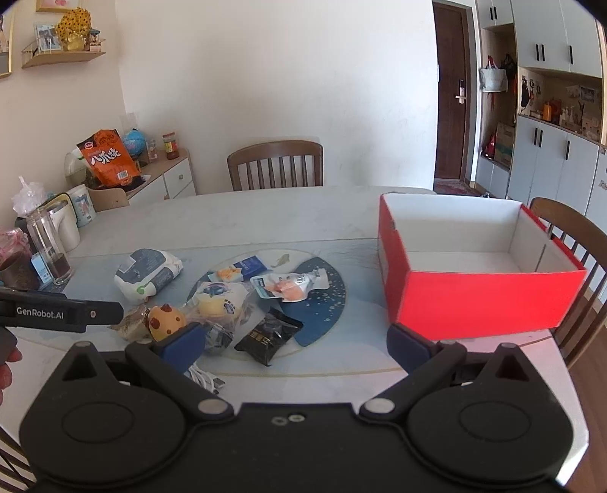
1. How far is point 268,175 located from the red box at 493,303 (centimetres)?
124.8 centimetres
2. Point 159,258 or the black pack at 268,335: which one is farther away from the camera?
point 159,258
3. Say the depth of the red box at 493,303. Use centimetres.
26.7 centimetres
4. Point 268,175 is how far from the camera (centimetres)?
136.3 centimetres
